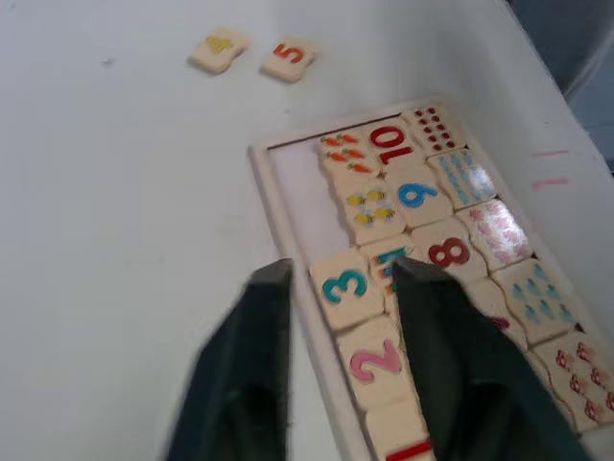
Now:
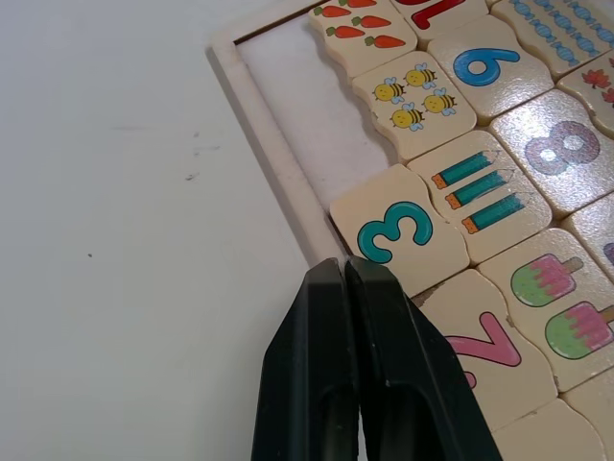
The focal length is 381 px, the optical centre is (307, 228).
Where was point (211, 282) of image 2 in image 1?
[231, 298]
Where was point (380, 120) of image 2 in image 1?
[348, 217]
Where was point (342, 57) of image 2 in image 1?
[332, 173]
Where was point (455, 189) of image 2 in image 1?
[384, 267]
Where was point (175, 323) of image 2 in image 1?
[206, 319]
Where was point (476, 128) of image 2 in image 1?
[403, 232]
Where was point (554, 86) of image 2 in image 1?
[453, 215]
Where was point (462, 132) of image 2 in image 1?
[395, 233]
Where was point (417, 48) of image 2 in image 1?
[378, 176]
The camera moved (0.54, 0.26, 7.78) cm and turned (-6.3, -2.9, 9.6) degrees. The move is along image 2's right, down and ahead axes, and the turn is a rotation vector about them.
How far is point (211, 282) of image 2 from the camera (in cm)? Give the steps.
In image 1: (231, 298)
Lens distortion: small
With the camera's turn undone = (231, 298) rotated by (6.3, 2.9, -9.6) degrees = (261, 265)
Parallax in x = 261 - 211 = 50 px
Pixels from centre = 261 - 307 = -46 px
Depth = (focal length * move right - pixels from centre * move ahead) / parallax = (381 * 0.54 - (-46) * 7.78) / 50 = (205.74 - (-357.88)) / 50 = 563.62 / 50 = 11.3 cm
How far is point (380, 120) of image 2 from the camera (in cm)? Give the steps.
In image 1: (348, 217)
Lens distortion: small
With the camera's turn undone = (348, 217) rotated by (6.3, 2.9, -9.6) degrees = (362, 166)
Parallax in y = 166 - 120 = 46 px
Pixels from centre = 166 - 228 = -62 px
Depth = (focal length * move down - pixels from centre * move ahead) / parallax = (381 * 0.26 - (-62) * 7.78) / 46 = (99.06 - (-482.36)) / 46 = 581.42 / 46 = 12.6 cm
